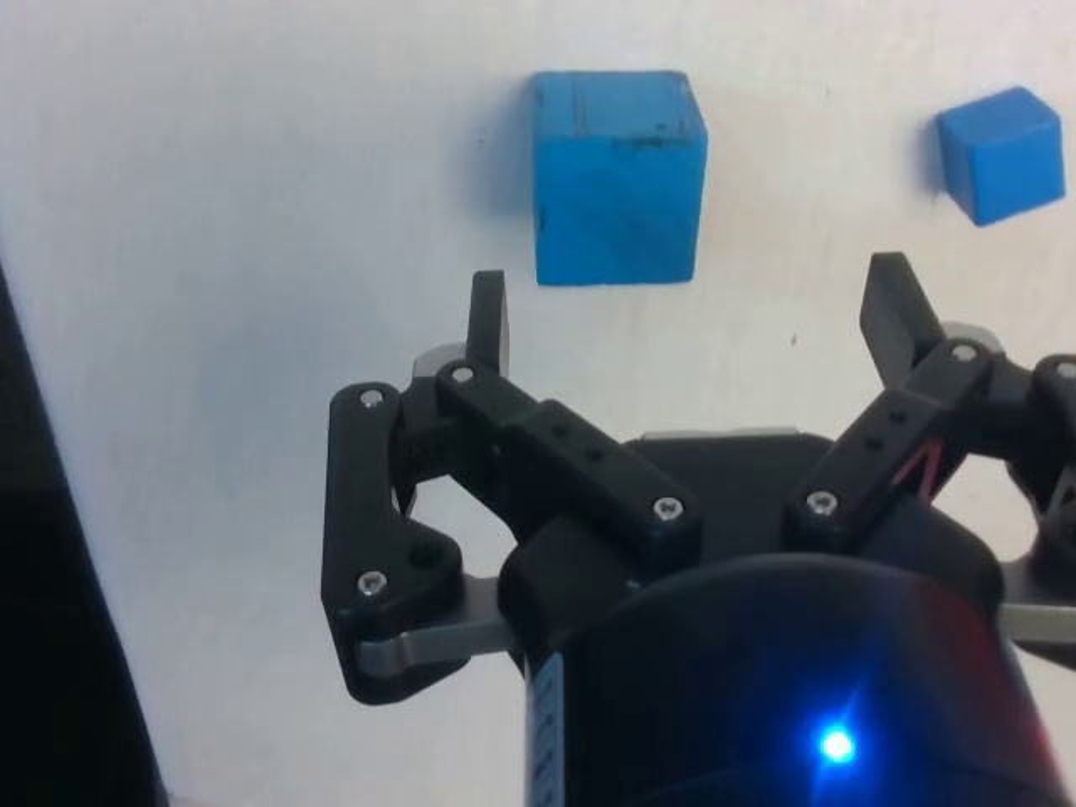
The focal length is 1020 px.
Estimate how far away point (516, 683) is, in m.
0.52
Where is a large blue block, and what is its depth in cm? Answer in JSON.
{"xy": [616, 175], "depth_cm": 30.0}
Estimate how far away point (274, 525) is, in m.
0.45
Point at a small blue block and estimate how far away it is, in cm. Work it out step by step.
Position in the image: (999, 157)
Opposite edges: (985, 98), (1022, 210)
Size in pixels = sqrt((1022 - 985)^2 + (210 - 98)^2) = 118 px
True size ≈ 4.0 cm
Depth = focal length * true size / size in pixels = 1020 * 4.0 / 118 = 34.6 cm
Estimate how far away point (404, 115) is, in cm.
34.4
